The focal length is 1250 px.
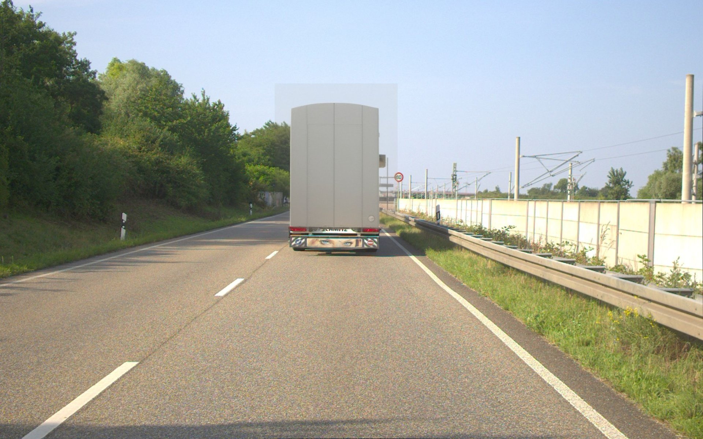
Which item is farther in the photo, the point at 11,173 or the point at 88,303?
the point at 11,173

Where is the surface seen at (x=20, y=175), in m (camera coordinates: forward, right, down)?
(36.76, -9.64, -1.16)

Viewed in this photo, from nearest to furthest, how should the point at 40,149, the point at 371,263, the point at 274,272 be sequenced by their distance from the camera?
the point at 274,272
the point at 371,263
the point at 40,149

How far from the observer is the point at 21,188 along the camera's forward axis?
4128cm

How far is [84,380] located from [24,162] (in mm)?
32521

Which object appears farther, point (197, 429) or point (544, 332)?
point (544, 332)

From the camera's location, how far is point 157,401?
31.0 feet

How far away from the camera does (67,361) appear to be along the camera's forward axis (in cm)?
1174

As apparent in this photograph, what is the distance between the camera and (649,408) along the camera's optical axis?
920 cm

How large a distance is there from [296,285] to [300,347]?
913 cm

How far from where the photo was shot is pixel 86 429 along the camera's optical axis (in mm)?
8319

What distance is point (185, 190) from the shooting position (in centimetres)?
7619

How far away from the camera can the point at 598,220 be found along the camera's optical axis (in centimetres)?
6099

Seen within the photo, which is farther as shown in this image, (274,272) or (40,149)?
(40,149)

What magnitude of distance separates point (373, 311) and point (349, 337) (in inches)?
121

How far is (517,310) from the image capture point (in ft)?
55.3

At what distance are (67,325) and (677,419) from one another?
8410 mm

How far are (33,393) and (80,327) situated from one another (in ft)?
15.8

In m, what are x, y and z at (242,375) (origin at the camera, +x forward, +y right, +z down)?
(10.86, -0.92, 1.39)

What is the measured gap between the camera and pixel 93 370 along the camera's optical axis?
36.7 ft

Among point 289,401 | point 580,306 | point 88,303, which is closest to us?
point 289,401

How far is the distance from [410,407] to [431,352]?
11.4 ft

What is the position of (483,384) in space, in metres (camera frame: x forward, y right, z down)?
(10.63, 1.13, 1.42)
